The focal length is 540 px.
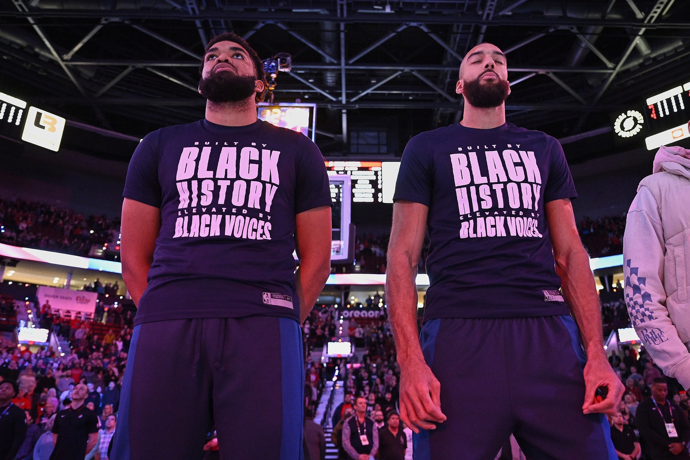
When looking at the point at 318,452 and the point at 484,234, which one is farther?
the point at 318,452

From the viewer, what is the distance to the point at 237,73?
2354mm

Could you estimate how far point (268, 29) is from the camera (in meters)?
19.3

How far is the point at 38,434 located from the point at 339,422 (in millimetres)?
4397

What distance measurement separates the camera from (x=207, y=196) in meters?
2.04

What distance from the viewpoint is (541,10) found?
14773 mm

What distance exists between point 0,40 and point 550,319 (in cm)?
2109

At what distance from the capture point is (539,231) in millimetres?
2107

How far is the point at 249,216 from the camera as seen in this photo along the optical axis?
2.02 meters

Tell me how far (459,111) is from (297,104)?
11469 millimetres

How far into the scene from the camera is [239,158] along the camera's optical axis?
2.13 metres

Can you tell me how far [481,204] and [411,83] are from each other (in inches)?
777

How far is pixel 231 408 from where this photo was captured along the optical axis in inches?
68.9

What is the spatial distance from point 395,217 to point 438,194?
7.7 inches

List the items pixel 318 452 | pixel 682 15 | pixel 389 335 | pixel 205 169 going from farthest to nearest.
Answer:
pixel 389 335, pixel 682 15, pixel 318 452, pixel 205 169

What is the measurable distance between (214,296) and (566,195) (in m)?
1.47

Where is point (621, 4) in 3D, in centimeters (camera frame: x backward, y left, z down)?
(-1529, -789, -644)

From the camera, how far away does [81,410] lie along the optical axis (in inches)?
255

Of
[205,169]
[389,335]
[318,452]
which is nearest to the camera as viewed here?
[205,169]

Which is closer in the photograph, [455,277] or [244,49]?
[455,277]

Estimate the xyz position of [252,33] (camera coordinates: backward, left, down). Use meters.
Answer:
(-15.13, 2.61, -5.56)

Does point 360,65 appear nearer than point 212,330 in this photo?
No

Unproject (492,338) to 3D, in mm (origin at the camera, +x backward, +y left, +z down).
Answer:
(-1852, -510, 374)
